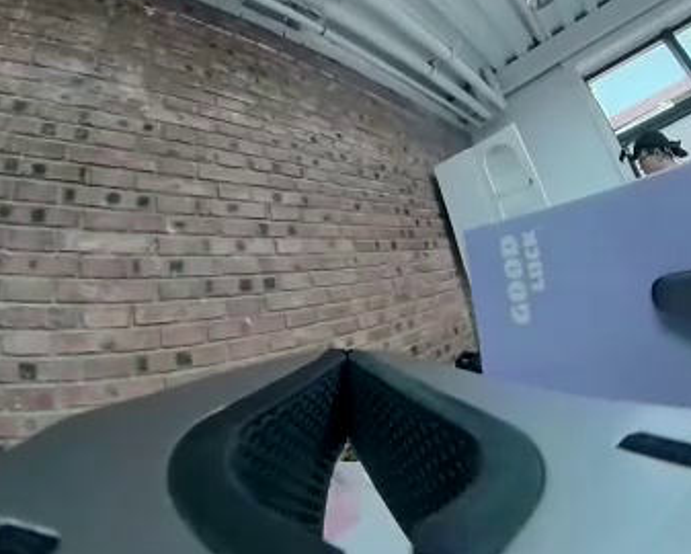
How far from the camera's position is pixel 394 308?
131.0cm

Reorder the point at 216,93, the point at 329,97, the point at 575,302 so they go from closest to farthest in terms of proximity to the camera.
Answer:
the point at 575,302 < the point at 216,93 < the point at 329,97

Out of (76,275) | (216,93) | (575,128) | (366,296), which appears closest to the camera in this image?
(76,275)

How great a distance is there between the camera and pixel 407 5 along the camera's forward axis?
4.598 feet

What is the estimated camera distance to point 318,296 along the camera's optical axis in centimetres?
106.7

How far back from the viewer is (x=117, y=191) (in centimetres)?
68.3

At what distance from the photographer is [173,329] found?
0.742m

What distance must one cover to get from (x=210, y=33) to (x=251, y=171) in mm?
632

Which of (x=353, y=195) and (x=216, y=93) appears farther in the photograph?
(x=353, y=195)

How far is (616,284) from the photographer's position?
7.99 inches

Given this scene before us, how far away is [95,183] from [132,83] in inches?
14.19

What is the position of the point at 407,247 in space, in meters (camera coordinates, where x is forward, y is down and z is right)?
(1.462, -0.136, 0.293)

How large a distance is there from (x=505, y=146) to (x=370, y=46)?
932 millimetres

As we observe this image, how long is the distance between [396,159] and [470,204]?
48.6 centimetres

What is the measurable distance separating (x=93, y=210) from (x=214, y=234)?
1.082ft

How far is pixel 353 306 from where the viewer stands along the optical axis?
1.162m

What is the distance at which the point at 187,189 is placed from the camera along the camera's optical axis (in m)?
0.816

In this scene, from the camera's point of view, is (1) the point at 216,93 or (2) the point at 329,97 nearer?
(1) the point at 216,93

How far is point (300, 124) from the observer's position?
115.8 centimetres

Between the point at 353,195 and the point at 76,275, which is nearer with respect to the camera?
the point at 76,275

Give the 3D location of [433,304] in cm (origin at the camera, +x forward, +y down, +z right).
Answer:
(151.0, 14.4, 42.7)

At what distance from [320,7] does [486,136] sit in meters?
2.004

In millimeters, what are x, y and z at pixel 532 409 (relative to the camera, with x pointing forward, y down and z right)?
(73, 36, 46)
